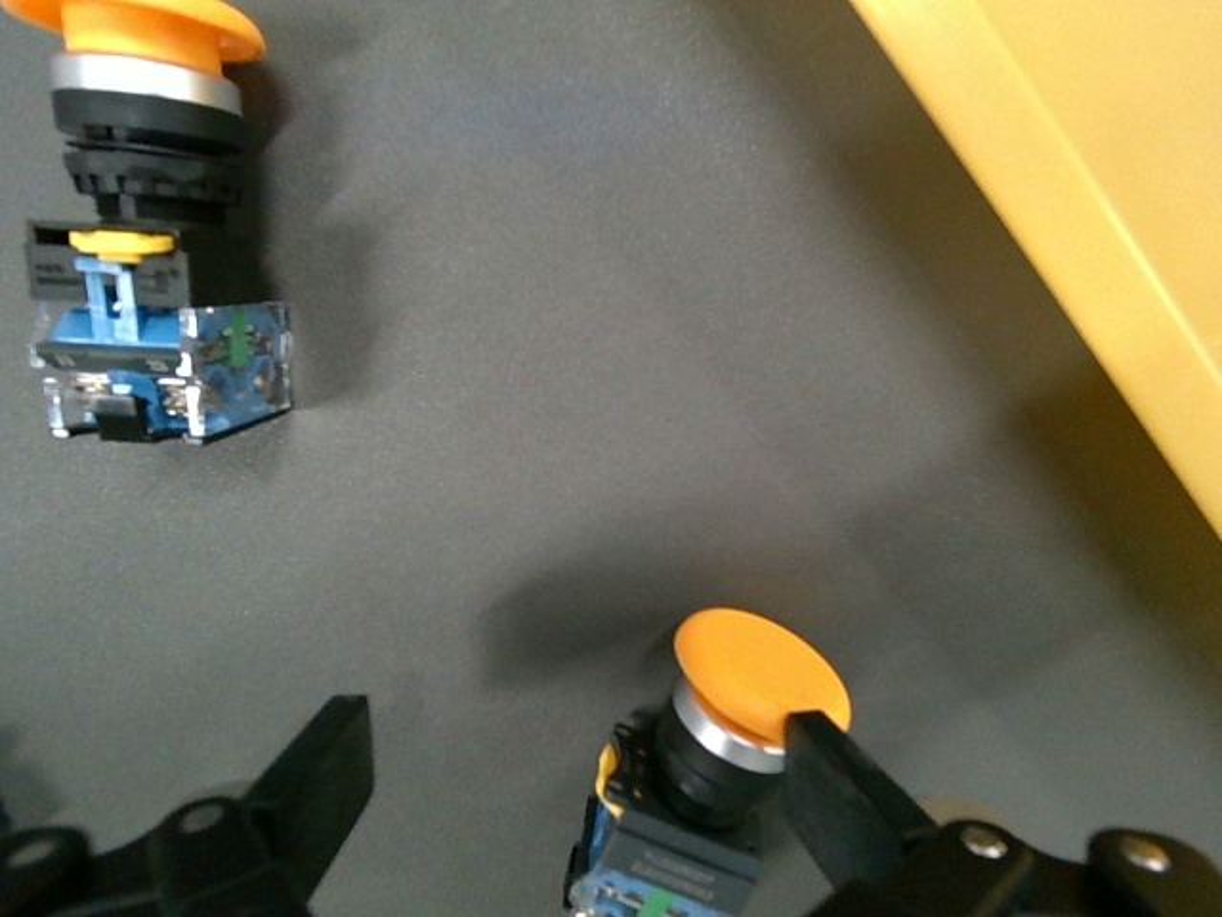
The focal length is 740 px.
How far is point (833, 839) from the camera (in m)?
0.119
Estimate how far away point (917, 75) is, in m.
0.117
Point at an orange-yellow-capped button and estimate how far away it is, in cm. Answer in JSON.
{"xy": [753, 673], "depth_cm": 15.5}
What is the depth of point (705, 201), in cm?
15.1
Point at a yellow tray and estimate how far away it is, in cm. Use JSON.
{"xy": [1079, 106], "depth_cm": 14.1}
